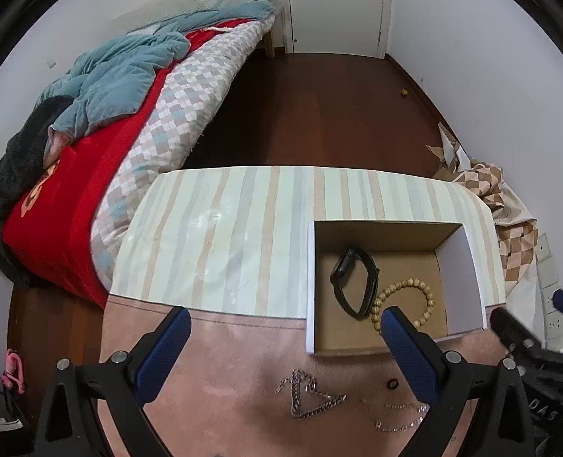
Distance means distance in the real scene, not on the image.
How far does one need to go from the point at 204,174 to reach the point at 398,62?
1.997m

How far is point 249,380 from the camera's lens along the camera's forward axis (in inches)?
8.03

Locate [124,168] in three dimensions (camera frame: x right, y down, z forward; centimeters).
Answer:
(-28.5, -11.3, 34.0)

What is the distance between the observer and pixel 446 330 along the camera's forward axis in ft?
0.669

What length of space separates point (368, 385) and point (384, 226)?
0.168 meters

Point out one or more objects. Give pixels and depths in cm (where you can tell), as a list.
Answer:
- open cardboard box (310,286): 18.2 cm
- black watch (353,282): 24.6 cm
- thick silver chain (307,394)
- wooden bead bracelet (406,299)
- thin silver bracelet (402,418)
- striped cloth (226,241): 28.6 cm

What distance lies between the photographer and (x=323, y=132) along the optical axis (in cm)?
103.3

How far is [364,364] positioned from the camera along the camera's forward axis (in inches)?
7.96

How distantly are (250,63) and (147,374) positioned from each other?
2.125m

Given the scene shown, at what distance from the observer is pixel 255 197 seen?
12.47 inches

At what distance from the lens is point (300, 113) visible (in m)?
1.125

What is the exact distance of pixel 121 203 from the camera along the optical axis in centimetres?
31.5

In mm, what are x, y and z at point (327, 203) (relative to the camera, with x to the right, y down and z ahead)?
(61, -34, 302)

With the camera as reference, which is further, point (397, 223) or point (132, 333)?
point (132, 333)

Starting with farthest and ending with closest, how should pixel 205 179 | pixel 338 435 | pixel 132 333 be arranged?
pixel 205 179
pixel 132 333
pixel 338 435

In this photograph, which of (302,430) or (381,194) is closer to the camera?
(302,430)

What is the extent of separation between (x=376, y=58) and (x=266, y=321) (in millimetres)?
2343

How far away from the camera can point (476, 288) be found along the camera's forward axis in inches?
6.47
